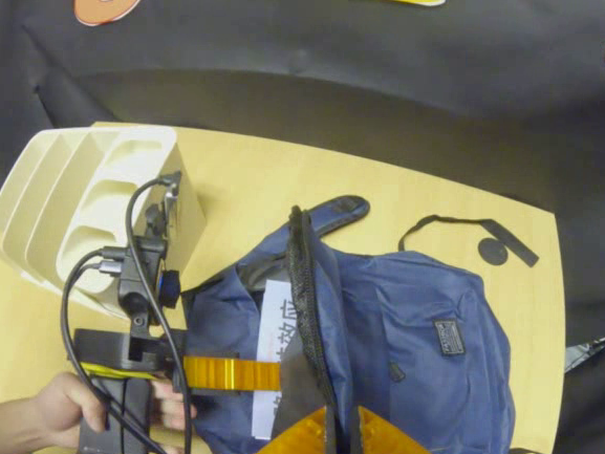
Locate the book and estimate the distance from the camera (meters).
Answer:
(272, 323), 0.385 meters

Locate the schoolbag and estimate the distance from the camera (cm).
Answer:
(411, 345), 37.5 cm

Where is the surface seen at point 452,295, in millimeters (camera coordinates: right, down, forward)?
(192, 94, 405)

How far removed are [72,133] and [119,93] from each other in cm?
30.6

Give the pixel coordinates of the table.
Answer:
(243, 176)

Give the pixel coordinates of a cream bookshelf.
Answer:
[87, 197]

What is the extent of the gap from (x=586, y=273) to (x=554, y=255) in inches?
7.81

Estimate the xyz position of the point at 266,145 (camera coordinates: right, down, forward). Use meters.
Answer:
(-0.078, -0.203, 0.730)

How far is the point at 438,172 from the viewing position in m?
0.62

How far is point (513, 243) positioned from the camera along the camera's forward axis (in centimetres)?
52.7

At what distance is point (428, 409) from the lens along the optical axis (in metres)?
0.32

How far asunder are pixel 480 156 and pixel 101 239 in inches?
23.94

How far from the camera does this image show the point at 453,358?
1.174 feet

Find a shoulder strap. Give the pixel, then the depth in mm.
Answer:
(327, 215), 565 mm

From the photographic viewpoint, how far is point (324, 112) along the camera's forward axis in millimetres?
606

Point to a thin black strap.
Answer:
[515,245]

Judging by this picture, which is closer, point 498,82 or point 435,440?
point 435,440

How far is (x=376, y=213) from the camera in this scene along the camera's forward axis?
1.916ft

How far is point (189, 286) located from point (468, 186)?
54.3 cm

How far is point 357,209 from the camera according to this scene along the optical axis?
57.3 cm

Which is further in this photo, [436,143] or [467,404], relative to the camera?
[436,143]

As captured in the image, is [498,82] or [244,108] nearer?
[498,82]

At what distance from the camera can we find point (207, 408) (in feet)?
1.12
